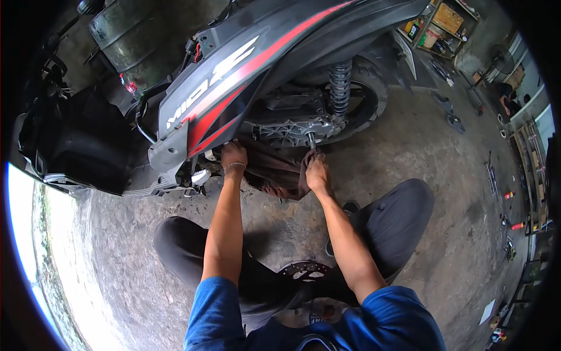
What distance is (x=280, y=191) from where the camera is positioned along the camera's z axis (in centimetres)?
60.4

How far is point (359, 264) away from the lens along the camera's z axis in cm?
32.7

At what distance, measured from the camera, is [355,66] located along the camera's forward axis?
0.382 meters

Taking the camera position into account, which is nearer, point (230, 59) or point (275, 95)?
point (230, 59)

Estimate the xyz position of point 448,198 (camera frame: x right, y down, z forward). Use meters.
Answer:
(1.014, 0.128, 0.768)

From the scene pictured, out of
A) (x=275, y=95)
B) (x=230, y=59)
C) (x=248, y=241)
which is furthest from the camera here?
(x=248, y=241)

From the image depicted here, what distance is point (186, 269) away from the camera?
0.914 feet

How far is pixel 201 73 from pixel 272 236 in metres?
0.685

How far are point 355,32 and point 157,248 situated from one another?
1.693ft

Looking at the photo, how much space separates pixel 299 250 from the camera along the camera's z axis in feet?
2.417

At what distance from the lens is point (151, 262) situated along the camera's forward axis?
678 mm

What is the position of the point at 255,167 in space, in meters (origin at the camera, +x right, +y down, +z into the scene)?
(-0.094, -0.033, 0.572)

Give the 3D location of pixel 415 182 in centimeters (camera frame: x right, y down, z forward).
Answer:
(31.2, 1.0, 34.8)

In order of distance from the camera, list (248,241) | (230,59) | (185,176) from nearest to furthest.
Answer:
(230,59) < (185,176) < (248,241)

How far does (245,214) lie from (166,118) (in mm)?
589

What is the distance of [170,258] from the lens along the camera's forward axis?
0.275m

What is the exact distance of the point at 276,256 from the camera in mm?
726

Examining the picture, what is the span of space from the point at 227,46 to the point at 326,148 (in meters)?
0.726

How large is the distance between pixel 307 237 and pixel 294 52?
704mm

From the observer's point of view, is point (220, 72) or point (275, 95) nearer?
point (220, 72)

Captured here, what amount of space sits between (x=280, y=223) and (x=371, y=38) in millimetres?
724

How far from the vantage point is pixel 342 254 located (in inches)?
14.64
